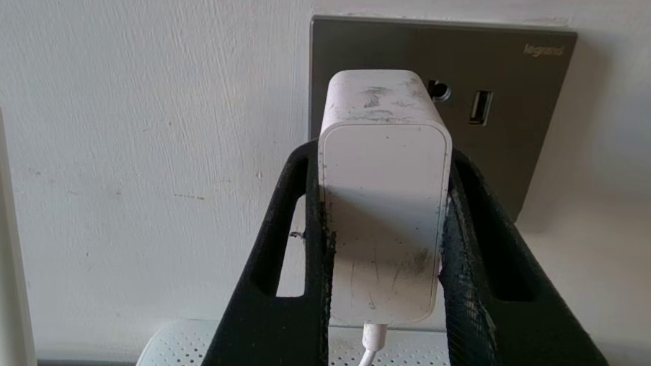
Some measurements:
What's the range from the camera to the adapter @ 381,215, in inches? The depth is 4.4 in.
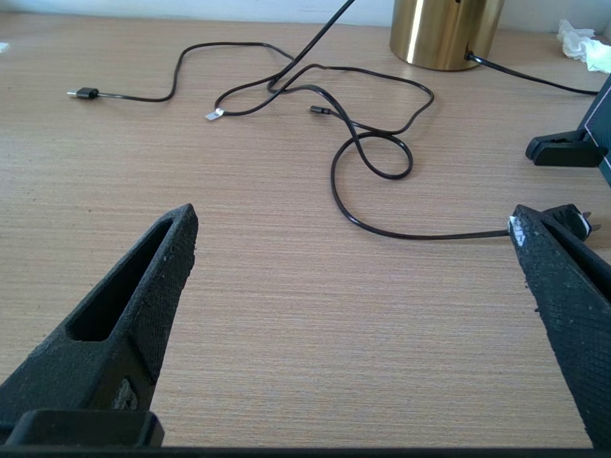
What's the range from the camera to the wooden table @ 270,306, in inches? The depth is 10.5 in.
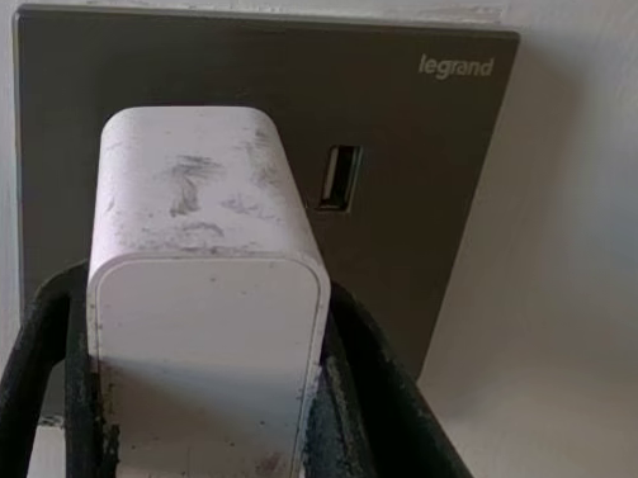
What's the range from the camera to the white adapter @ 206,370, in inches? The depth is 4.2 in.
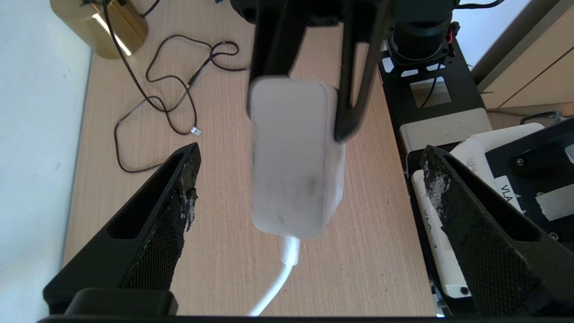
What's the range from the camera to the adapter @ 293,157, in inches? The depth is 4.2 in.
